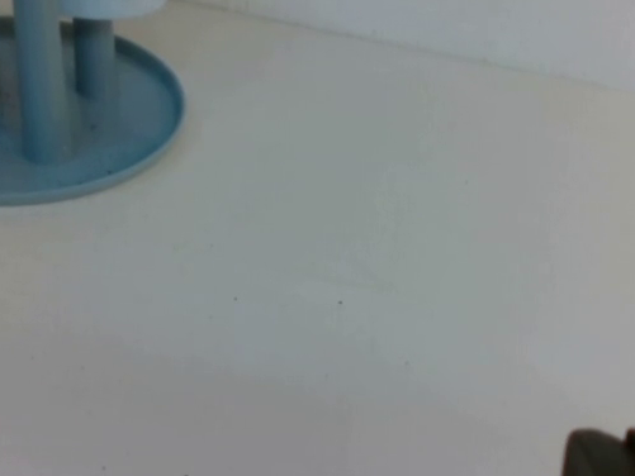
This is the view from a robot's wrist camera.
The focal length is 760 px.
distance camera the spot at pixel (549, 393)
326 mm.
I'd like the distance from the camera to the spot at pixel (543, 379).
332 mm.
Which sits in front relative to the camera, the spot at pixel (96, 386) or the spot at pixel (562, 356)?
The spot at pixel (96, 386).
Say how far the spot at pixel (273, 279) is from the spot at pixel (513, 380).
117 mm.
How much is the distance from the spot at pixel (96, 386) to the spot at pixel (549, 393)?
188 mm.
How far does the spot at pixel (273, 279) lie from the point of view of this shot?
356 mm.
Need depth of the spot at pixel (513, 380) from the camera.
328 mm.
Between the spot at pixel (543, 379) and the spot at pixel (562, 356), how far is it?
20 mm.
